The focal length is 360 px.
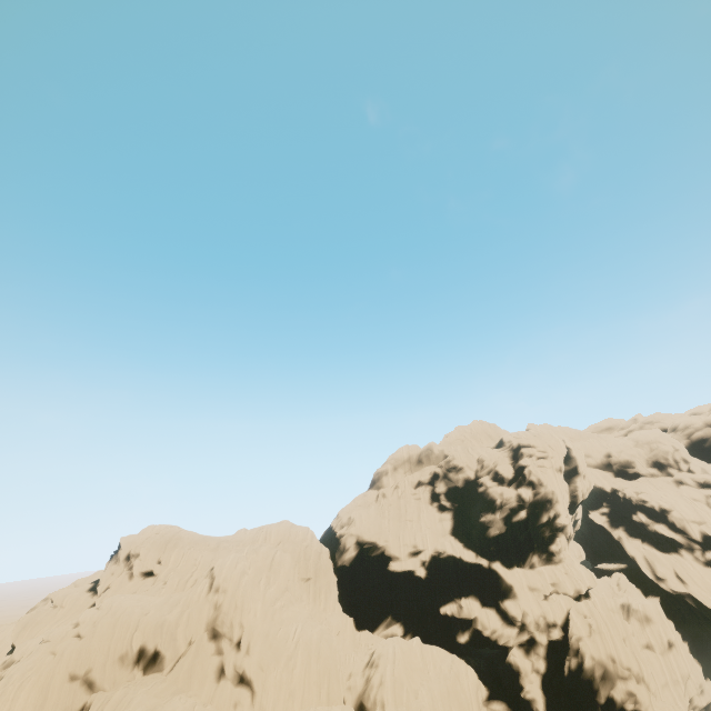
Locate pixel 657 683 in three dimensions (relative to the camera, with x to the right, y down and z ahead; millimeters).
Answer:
(33407, 36360, 39375)

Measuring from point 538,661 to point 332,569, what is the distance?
89.8 ft

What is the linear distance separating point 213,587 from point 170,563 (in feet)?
31.9

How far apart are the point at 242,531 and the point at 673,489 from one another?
238 ft

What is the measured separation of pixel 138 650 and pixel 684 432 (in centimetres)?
9770

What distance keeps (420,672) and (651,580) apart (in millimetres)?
37324

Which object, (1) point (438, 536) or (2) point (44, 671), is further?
(1) point (438, 536)

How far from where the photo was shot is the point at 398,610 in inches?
1950

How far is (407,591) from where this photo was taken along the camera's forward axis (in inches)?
1981

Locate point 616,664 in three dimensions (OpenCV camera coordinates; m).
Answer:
(27.76, 32.96, 37.88)

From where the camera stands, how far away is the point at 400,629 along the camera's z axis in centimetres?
4753

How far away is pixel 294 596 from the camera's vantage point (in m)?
45.1

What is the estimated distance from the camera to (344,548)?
179ft

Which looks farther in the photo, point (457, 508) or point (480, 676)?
point (457, 508)

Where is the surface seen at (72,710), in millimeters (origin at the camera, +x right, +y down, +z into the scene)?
(-23561, 29579, 29625)

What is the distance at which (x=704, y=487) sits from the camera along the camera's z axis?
57031 millimetres

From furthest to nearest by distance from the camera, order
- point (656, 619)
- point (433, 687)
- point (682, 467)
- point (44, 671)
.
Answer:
point (682, 467)
point (656, 619)
point (433, 687)
point (44, 671)

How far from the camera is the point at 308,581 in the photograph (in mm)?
49281

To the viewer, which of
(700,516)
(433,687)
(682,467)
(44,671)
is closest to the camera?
(44,671)

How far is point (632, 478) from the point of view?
215ft

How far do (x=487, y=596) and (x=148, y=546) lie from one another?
45.1 metres

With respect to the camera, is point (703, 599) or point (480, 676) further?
point (703, 599)

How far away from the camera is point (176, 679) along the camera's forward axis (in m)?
32.1
